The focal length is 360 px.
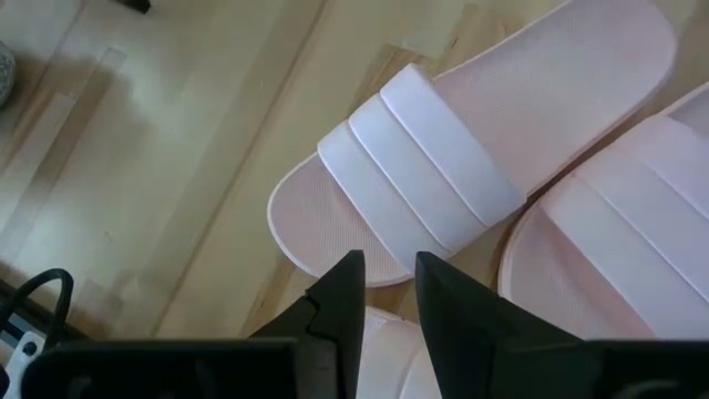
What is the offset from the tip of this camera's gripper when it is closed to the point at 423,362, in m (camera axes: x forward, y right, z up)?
(0.056, 0.021, -0.055)

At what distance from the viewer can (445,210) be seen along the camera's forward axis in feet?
0.584

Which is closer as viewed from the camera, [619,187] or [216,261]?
[619,187]

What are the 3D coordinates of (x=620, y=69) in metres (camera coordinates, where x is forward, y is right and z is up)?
(0.215, 0.159, 0.082)

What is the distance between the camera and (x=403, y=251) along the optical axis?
187 millimetres

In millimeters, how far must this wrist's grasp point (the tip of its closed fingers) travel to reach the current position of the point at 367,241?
94

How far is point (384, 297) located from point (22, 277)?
280mm

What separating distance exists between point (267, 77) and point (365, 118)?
0.380 feet

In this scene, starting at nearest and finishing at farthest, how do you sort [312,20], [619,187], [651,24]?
1. [619,187]
2. [651,24]
3. [312,20]

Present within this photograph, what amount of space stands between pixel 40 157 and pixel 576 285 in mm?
400

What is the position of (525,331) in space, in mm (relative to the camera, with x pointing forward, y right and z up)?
(60, 28, -22)

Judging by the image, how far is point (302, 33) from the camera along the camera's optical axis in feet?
0.882

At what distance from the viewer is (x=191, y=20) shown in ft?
0.944

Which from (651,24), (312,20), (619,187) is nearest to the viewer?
(619,187)

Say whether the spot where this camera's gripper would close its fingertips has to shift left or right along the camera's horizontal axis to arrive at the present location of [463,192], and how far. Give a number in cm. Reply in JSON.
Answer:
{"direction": "right", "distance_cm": 4.2}

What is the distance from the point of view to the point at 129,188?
0.272 metres

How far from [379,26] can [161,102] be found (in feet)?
0.586

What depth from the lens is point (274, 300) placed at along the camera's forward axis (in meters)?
0.238

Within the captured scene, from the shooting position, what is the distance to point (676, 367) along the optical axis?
36 millimetres

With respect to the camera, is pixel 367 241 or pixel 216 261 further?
pixel 216 261

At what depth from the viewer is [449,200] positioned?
0.177 m

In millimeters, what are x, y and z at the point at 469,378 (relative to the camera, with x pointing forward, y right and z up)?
(69, 22, -34)

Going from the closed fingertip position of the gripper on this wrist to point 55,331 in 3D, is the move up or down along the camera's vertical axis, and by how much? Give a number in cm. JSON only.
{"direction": "down", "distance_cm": 6.2}

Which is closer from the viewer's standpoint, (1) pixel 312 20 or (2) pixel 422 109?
(2) pixel 422 109

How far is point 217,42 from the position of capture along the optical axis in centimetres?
28.0

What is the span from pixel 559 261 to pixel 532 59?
13.0 centimetres
